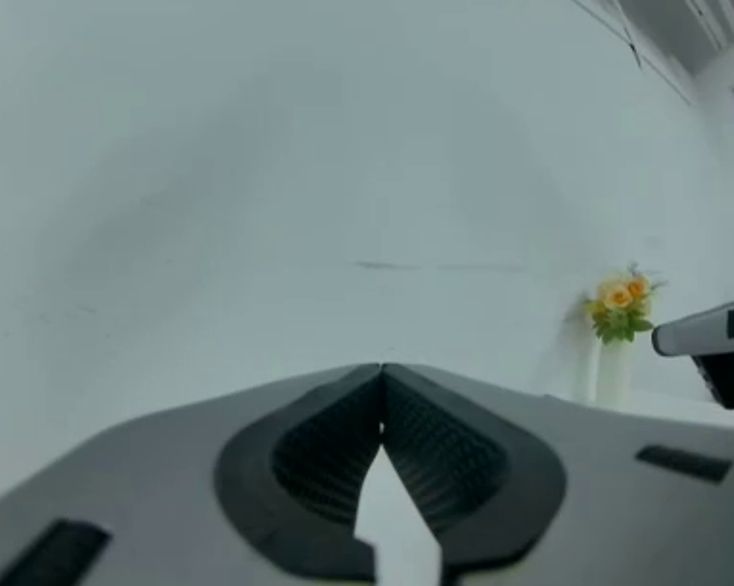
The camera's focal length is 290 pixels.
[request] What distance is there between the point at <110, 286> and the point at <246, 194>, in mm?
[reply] About 229 mm, straight-line.
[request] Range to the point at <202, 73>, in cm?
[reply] Estimated at 32.8 cm.
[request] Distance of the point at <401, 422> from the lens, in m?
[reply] Close to 0.099 m.
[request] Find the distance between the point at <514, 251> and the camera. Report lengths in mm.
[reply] About 497 mm.
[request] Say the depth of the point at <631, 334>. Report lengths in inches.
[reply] It's roughly 17.3 in from the lens.
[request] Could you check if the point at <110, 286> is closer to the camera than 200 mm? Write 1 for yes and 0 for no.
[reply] 0
